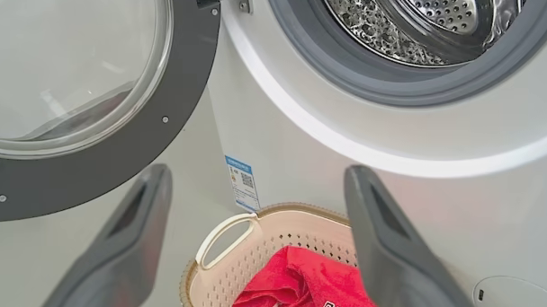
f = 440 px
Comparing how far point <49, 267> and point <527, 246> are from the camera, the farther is point <49, 267>.
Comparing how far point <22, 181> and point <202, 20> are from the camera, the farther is point <202, 20>.
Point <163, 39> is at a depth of 47.8 centimeters.
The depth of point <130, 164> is 52.4 centimeters.
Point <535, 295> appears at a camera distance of 46.8 centimeters.
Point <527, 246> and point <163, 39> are 43.0 centimeters apart.
